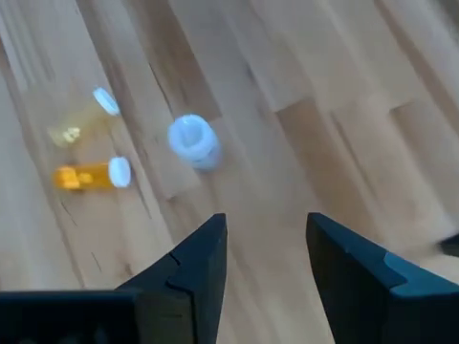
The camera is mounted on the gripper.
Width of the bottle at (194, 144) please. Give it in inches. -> 1.3
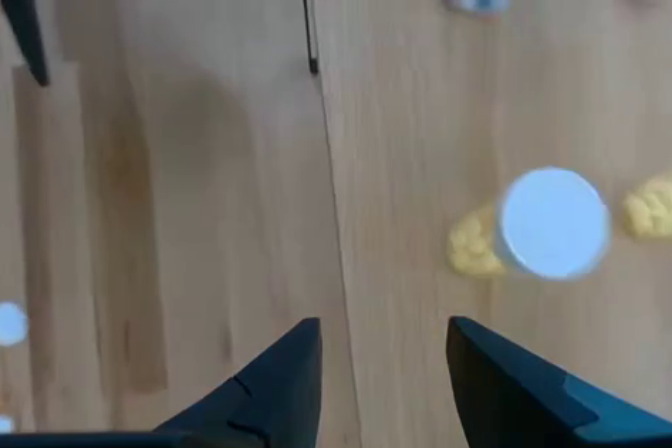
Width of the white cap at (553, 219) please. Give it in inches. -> 1.1
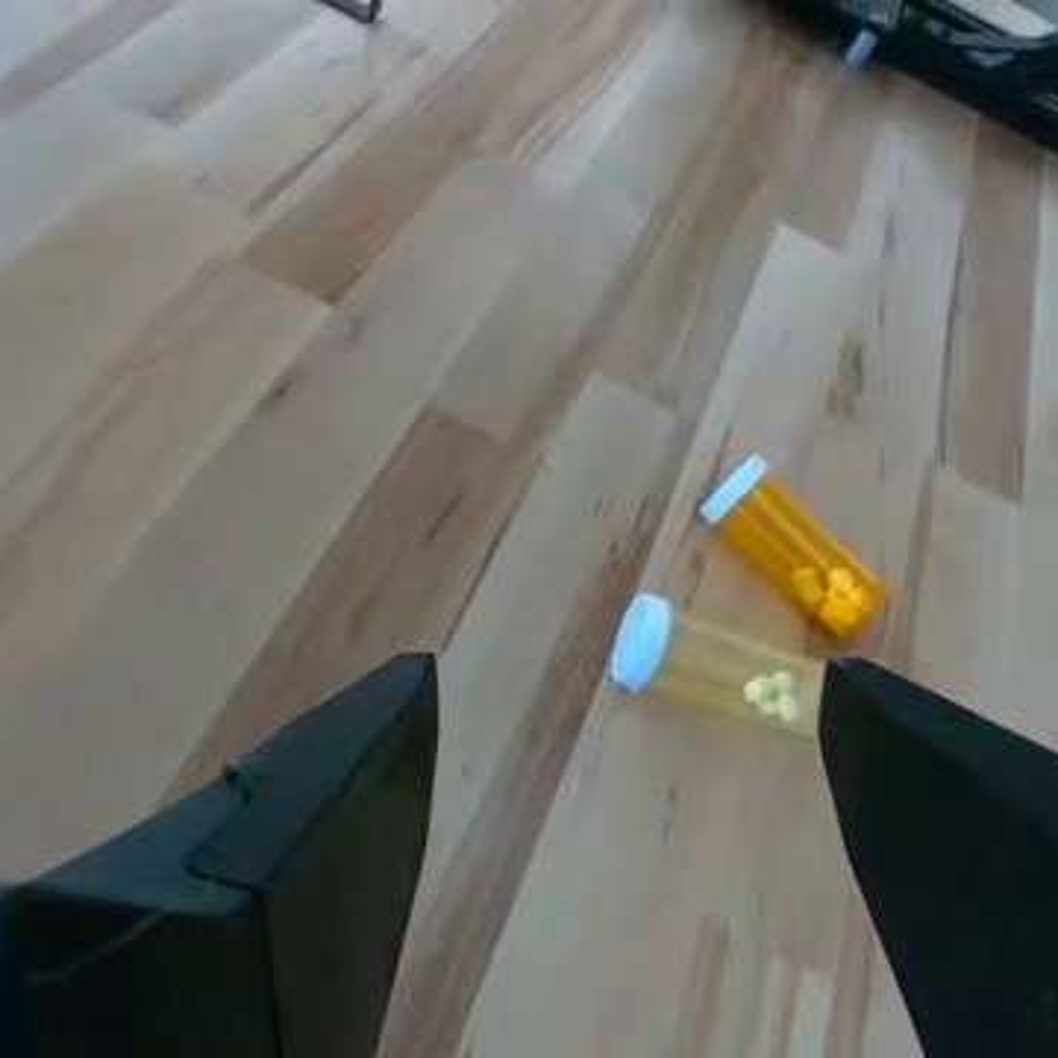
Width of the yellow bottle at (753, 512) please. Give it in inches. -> 0.9
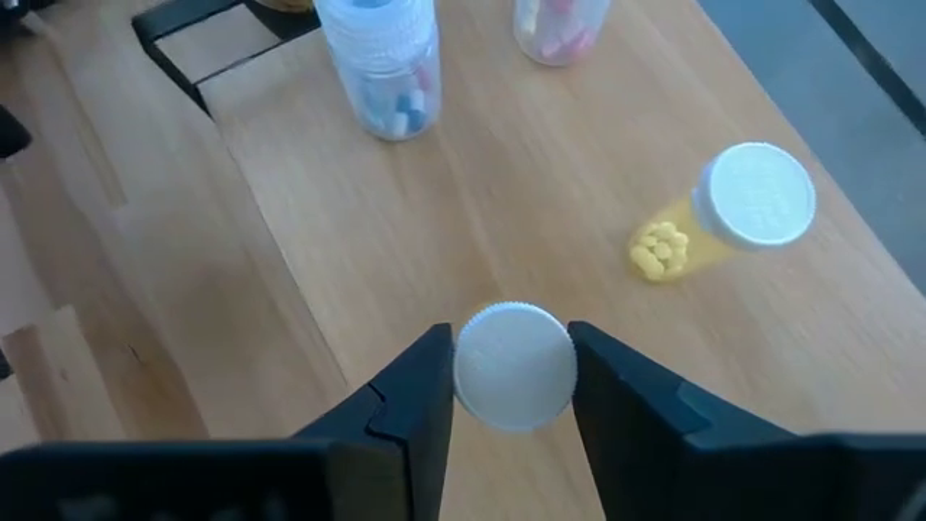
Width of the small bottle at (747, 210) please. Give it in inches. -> 0.9
